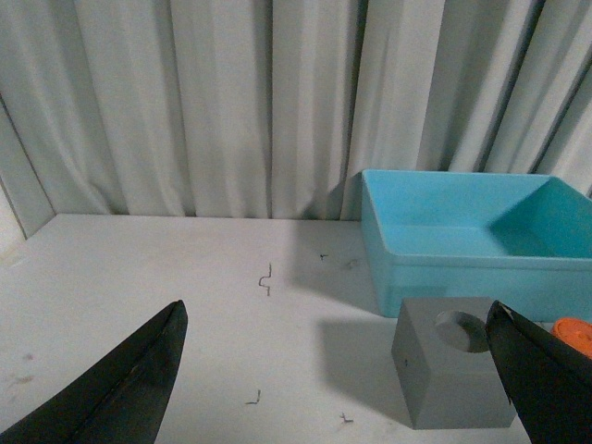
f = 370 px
round-recess cube (x, y): <453, 364>
the spot at pixel <542, 67> camera depth: 50.8 cm.
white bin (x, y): White bin not visible.
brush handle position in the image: No brush handle in this image.
